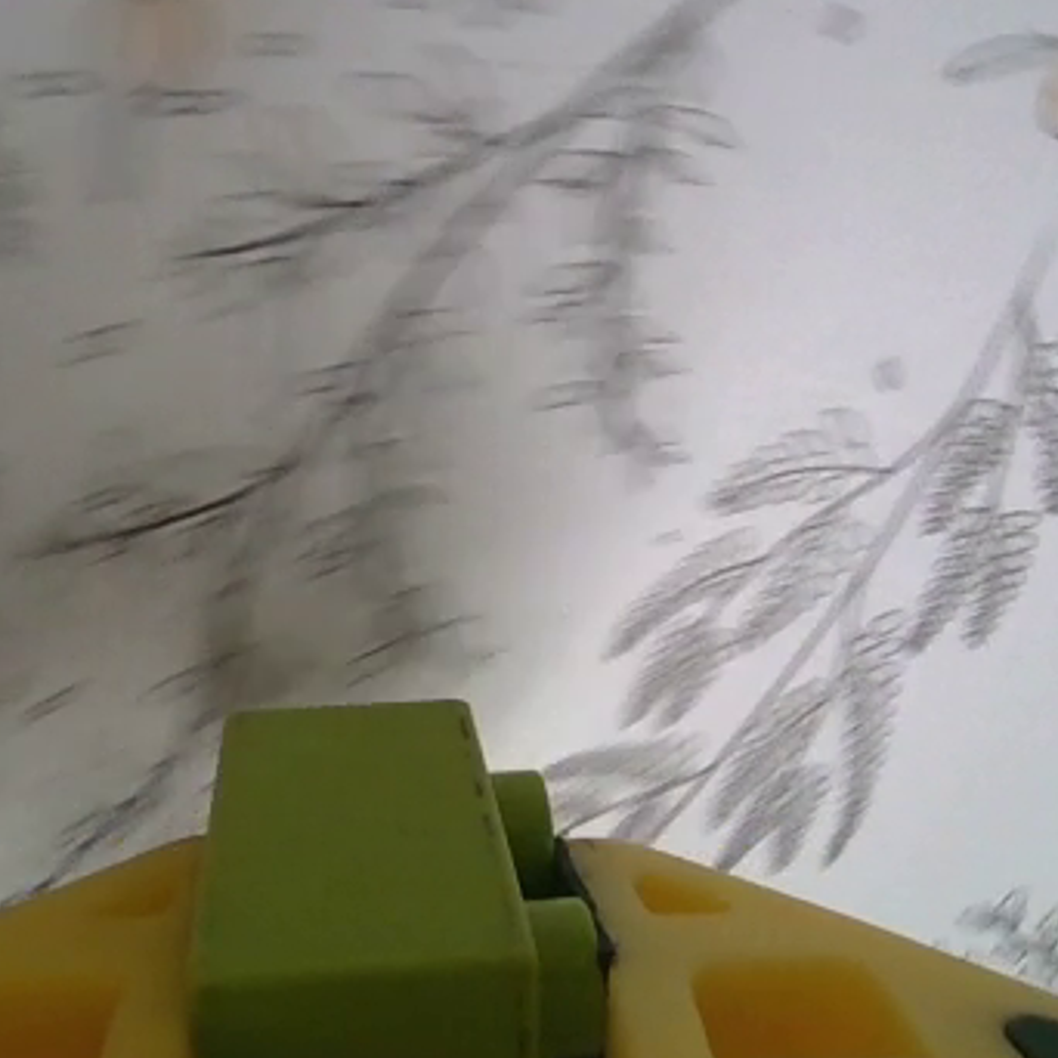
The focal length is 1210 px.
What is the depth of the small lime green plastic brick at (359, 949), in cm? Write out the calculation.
Real size ~ 1.9 cm
Edges: (193, 949), (536, 949)
Size in the image = 536 - 193 = 343 px
Depth = focal length * real size / size in the image = 1210 * 1.9 / 343 = 6.7 cm
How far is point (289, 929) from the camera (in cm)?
6.7
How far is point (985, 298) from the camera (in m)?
0.119
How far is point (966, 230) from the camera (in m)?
0.118
